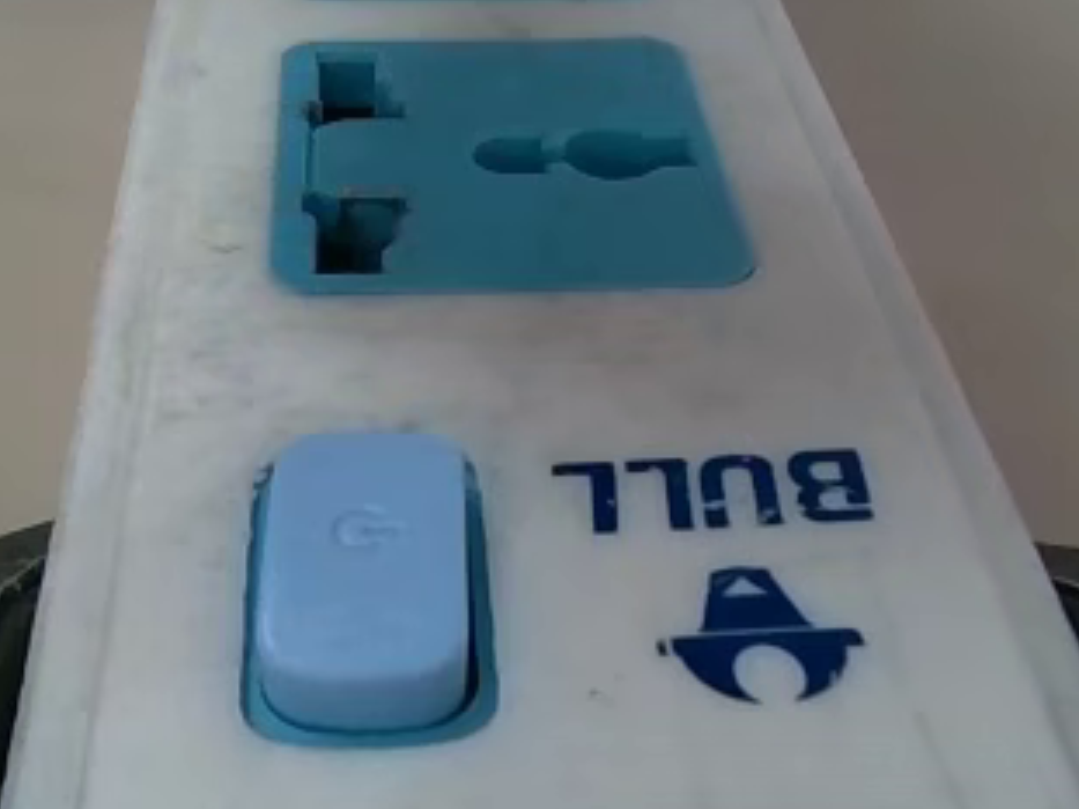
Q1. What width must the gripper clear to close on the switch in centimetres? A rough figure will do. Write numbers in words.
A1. one centimetre

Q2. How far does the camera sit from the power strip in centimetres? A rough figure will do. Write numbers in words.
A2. six centimetres

